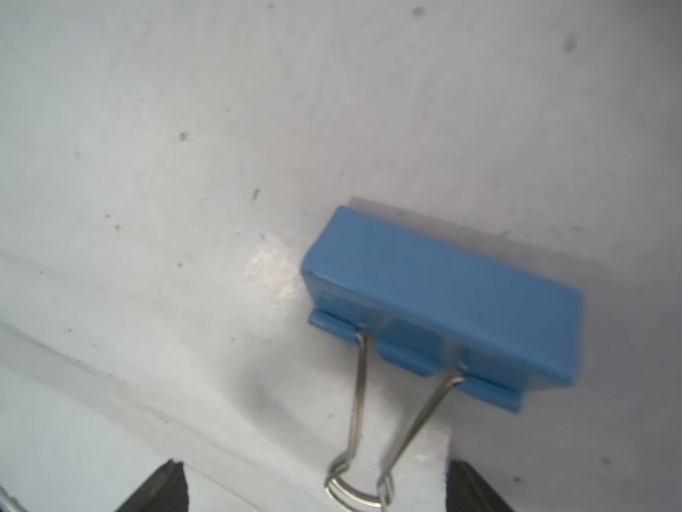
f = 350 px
Looking at the wrist camera feed, what's the up/down separation between the blue binder clip at (430,284) and the gripper's pointing line? [cm] Digits only. Positive means up.
Answer: 5.8
Is the gripper currently to the right of the blue binder clip at (430,284), so that it must move left? Yes or no?
Answer: no
